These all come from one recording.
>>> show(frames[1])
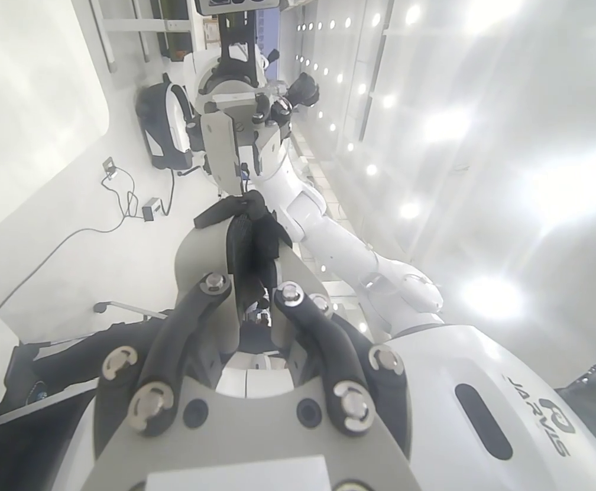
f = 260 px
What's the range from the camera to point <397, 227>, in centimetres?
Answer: 544 cm
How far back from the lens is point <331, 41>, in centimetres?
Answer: 608 cm
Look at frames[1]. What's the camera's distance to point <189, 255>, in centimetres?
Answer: 11 cm
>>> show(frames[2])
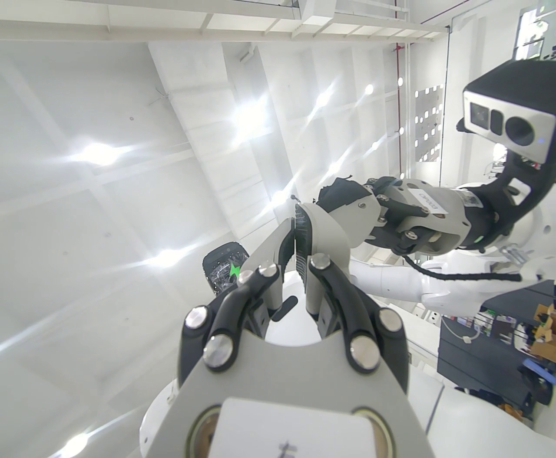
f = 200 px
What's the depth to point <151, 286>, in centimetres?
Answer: 239 cm
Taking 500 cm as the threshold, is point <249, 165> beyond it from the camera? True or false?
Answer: false
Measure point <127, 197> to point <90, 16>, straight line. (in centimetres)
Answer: 152 cm
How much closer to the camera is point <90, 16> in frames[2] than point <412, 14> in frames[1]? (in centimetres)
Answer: 294 cm
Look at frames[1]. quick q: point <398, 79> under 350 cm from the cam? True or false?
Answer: false
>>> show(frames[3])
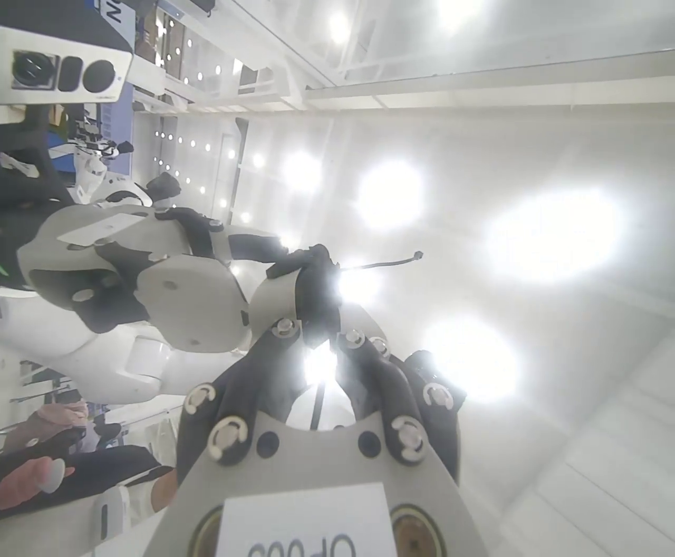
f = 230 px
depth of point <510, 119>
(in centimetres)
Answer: 338 cm
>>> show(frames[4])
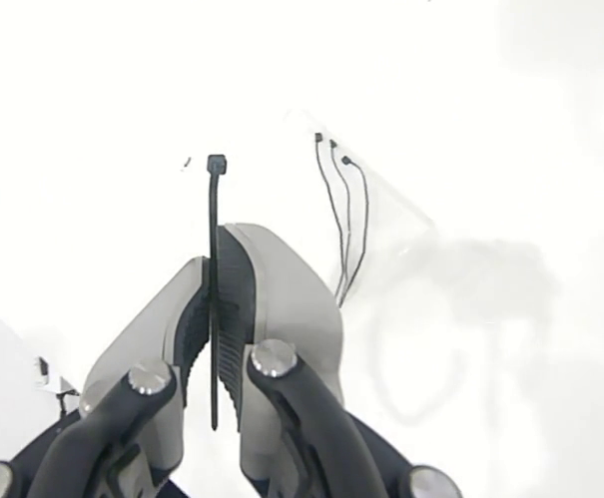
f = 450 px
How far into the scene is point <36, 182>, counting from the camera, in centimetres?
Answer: 36 cm
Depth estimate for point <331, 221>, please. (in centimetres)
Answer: 26 cm
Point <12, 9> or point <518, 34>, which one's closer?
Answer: point <518, 34>
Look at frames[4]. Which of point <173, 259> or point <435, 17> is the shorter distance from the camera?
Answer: point <435, 17>
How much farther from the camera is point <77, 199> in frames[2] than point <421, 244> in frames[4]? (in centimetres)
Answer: 162 cm
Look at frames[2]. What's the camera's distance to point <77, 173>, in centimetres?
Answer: 181 cm
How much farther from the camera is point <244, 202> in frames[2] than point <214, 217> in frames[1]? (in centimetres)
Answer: 273 cm
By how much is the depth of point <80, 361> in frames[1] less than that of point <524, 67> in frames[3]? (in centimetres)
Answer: 218 cm
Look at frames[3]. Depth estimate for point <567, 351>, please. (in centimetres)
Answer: 354 cm
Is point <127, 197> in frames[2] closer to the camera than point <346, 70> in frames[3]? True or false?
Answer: true
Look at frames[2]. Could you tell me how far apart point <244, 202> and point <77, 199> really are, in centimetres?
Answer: 168 cm
